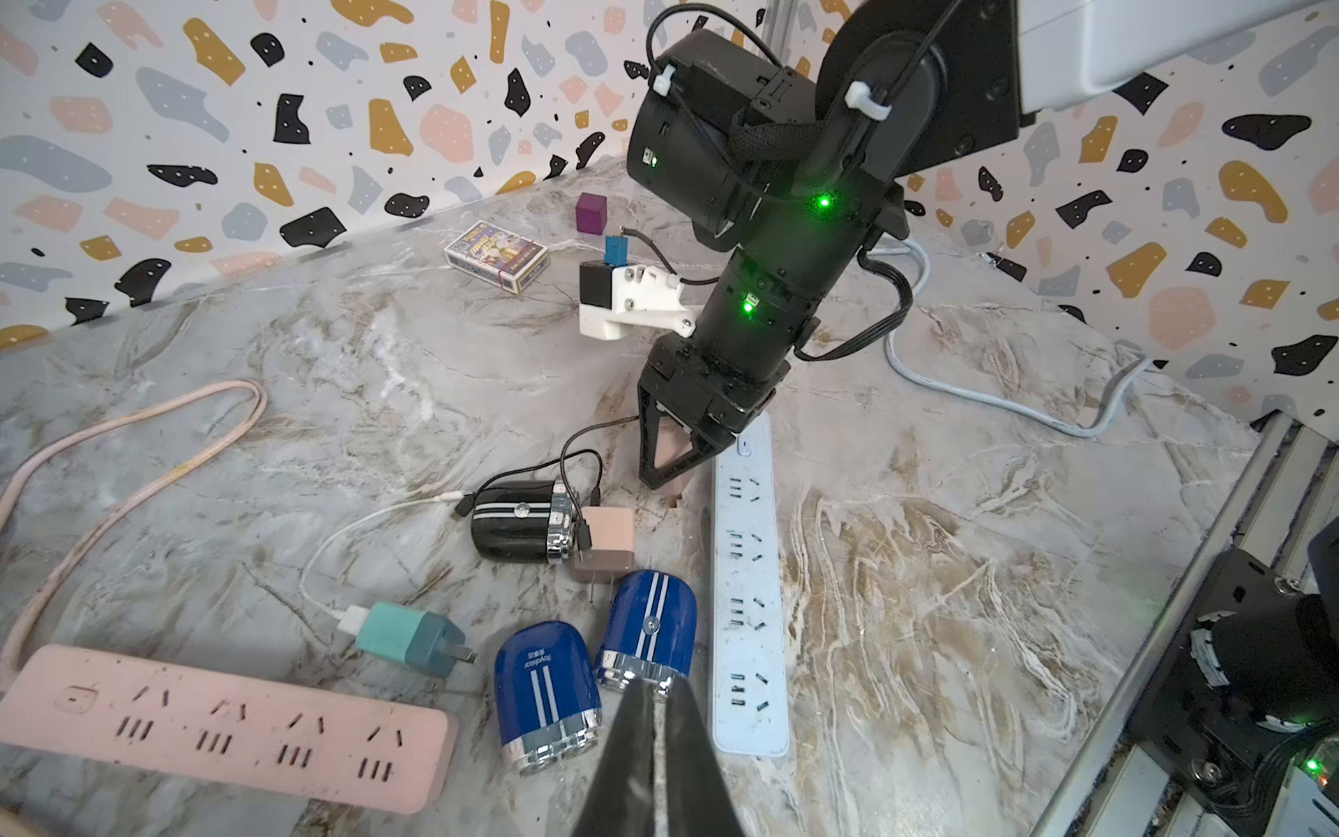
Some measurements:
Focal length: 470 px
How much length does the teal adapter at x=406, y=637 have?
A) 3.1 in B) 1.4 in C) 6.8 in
A) 3.1 in
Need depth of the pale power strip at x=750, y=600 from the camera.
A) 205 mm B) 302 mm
B) 302 mm
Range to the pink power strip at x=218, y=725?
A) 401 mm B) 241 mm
B) 241 mm
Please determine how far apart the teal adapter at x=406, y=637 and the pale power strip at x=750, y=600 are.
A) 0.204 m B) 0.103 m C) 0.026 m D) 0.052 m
A) 0.204 m
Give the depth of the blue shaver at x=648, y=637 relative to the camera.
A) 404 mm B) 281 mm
B) 281 mm
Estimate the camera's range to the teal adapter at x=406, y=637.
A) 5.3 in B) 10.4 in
B) 10.4 in
